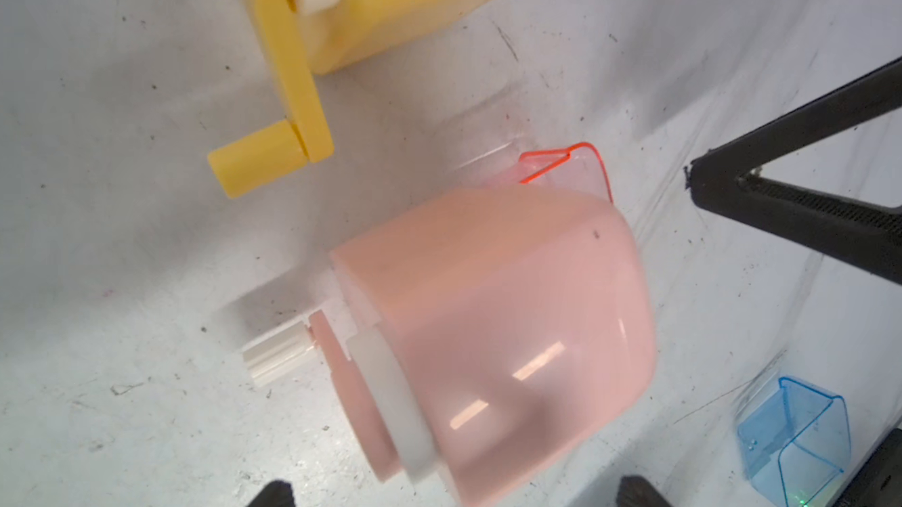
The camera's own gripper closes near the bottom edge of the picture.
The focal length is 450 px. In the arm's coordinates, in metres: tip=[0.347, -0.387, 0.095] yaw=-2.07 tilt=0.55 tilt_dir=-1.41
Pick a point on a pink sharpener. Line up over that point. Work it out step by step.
Pink sharpener: at (498, 337)
Spot straight below the gripper: (337, 363)
Error right in the image ~ 0.012 m
Error up in the image ~ 0.032 m
Image right, in the arm's axes = (cos(yaw), sin(yaw)) = (cos(-2.07), sin(-2.07)) = (-0.479, -0.878)
Image up, in the arm's axes = (-sin(yaw), cos(yaw)) = (0.878, -0.479)
Move = error right * image right + error up * image up = 0.012 * (-0.479, -0.878) + 0.032 * (0.878, -0.479) = (0.022, -0.026) m
Target = tip + move = (0.347, -0.387) + (0.022, -0.026) = (0.369, -0.413) m
Length of the move = sqrt(0.022**2 + (-0.026)**2) = 0.034 m
Lined up already (within 0.02 m)? 0.034 >= 0.02, so no
